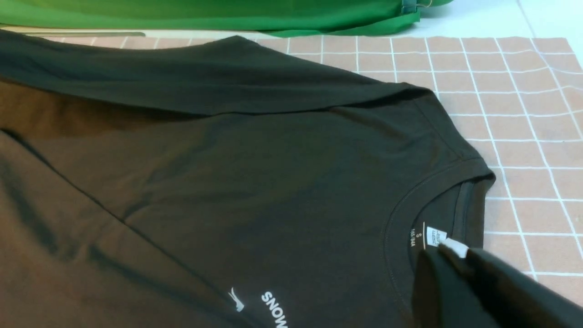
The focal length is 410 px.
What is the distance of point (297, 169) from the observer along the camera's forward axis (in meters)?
0.445

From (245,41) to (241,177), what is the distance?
0.222 m

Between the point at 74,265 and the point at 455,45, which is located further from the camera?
the point at 455,45

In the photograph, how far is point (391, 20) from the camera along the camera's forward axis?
0.583 meters

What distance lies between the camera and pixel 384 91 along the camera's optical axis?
1.638ft

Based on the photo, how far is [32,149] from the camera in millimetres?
484

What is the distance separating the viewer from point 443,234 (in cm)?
38.4

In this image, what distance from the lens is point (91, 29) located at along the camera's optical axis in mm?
625

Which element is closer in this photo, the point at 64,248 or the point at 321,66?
the point at 64,248

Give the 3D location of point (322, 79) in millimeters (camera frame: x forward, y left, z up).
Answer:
(522, -29, 116)

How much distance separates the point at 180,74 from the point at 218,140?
0.432ft

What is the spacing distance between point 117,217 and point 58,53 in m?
0.305

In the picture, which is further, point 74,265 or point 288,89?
point 288,89

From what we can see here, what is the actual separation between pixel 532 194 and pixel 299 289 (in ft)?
0.828

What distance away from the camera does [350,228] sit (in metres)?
0.398

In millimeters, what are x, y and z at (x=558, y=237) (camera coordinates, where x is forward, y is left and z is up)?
(385, -240, -61)

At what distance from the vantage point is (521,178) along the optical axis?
1.404 ft

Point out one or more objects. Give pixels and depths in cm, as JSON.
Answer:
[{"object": "neck label", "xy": [435, 237], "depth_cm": 38.3}]
